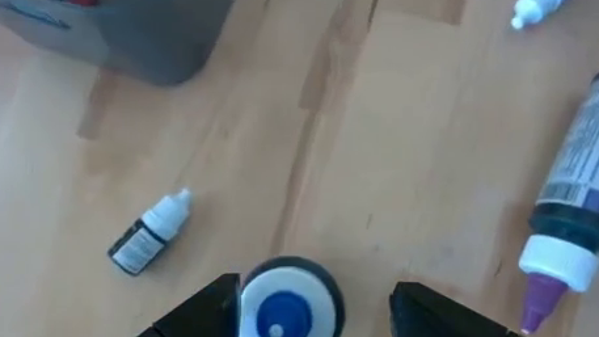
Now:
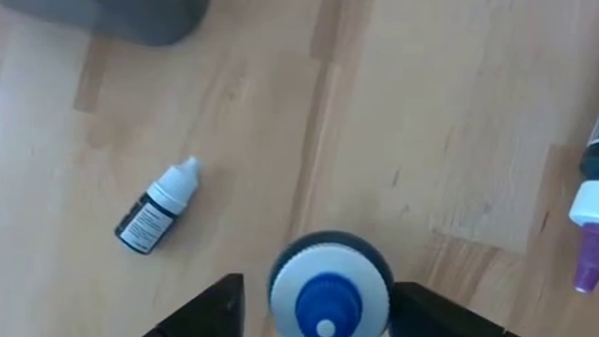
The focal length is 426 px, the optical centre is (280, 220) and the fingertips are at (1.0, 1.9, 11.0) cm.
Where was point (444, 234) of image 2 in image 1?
[411, 273]
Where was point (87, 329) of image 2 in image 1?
out of view
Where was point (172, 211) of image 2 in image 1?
[163, 237]
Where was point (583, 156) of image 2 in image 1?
[532, 213]
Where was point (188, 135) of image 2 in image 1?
[183, 168]
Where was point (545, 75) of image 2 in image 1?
[503, 139]
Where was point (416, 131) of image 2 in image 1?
[389, 179]
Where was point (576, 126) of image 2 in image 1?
[527, 185]
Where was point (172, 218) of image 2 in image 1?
[163, 243]
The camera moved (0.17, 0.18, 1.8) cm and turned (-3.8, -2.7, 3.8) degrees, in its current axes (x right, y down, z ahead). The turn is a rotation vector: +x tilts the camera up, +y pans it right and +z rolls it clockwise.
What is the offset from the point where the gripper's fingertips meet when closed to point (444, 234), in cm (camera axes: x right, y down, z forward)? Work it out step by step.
Same point in image 1: (411, 273)
Lens distortion: small, but the parallax is too slight for a reliable depth
Depth ≈ 18.3 cm
Right of the camera = (x - centre x) × depth / focal length = (444 - 280) × 18.3 / 426 = 7.0 cm
Down from the camera = (y - centre y) × depth / focal length = (234 - 220) × 18.3 / 426 = 0.6 cm
From the fingertips = (right, down, depth) - fingertips = (7.0, 0.6, 18.3) - (1.0, 1.9, 11.0) = (6.0, -1.3, 7.3) cm
If I closed now, would that point be between the fingertips? no
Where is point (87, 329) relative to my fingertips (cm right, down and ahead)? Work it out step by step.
Same point in image 1: out of view, so can't triangulate
Depth ≈ 20.2 cm
Right of the camera = (x - centre x) × depth / focal length = (87 - 280) × 20.2 / 426 = -9.2 cm
Down from the camera = (y - centre y) × depth / focal length = (329 - 220) × 20.2 / 426 = 5.2 cm
From the fingertips = (right, down, depth) - fingertips = (-9.2, 5.2, 20.2) - (1.0, 1.9, 11.0) = (-10.2, 3.3, 9.2) cm
If I closed now, would that point be between the fingertips? no
